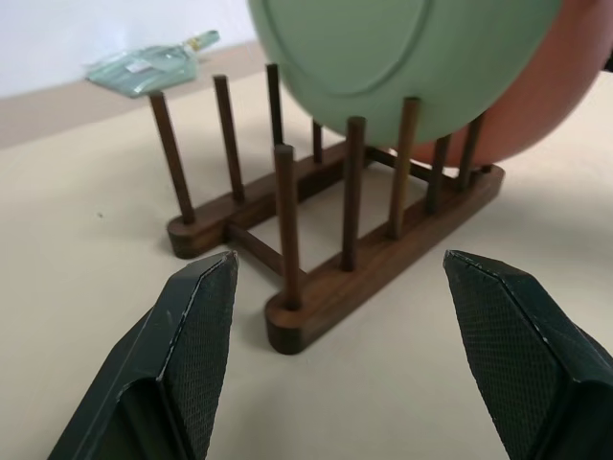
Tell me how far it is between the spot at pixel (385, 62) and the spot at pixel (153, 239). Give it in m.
0.173 m.

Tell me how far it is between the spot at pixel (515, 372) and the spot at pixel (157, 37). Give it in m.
0.694 m.

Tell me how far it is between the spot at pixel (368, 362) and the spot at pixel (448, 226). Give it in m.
0.111 m.

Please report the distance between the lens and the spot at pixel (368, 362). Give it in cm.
16.7 cm.

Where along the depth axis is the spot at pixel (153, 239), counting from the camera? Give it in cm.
24.3 cm.

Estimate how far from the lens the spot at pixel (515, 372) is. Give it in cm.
7.0 cm.

